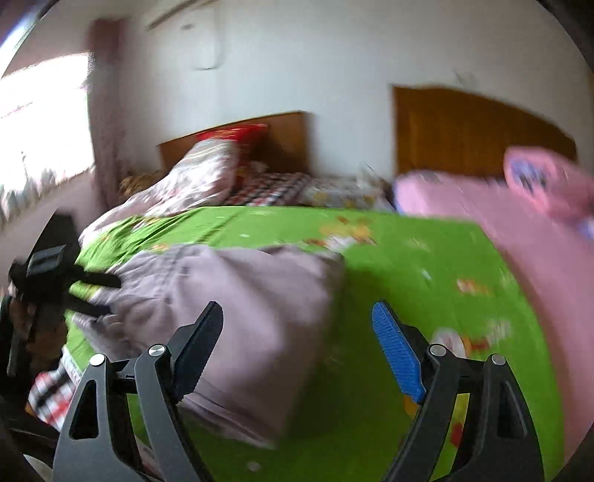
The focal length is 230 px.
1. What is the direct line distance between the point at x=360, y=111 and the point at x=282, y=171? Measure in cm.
73.1 centimetres
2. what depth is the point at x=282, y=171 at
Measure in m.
1.676 metres
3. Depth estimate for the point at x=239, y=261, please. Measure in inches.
9.6 inches
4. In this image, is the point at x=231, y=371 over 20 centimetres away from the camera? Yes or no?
no
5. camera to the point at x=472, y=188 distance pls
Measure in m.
0.941 metres
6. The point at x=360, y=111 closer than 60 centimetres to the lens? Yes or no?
no
